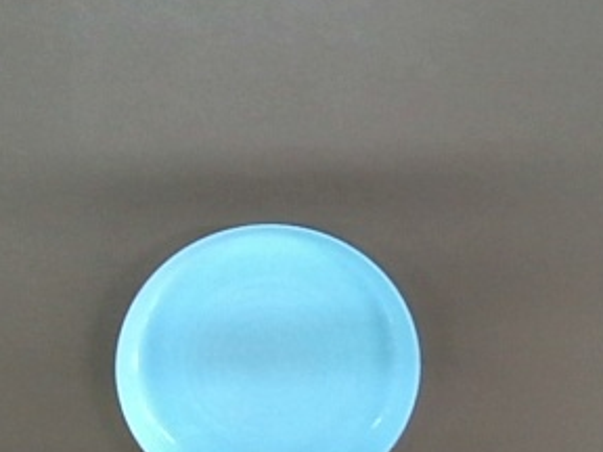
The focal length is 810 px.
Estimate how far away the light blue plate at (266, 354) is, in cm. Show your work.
Real span ≈ 18.4 cm
Opposite edges: (116, 366), (419, 366)
Span in the image = 419 - 116 = 303 px
Distance = focal length * real span / span in the image = 810 * 18.4 / 303 = 49.2 cm
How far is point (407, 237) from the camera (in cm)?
49.6
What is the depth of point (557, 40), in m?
0.473
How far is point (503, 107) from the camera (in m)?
0.481
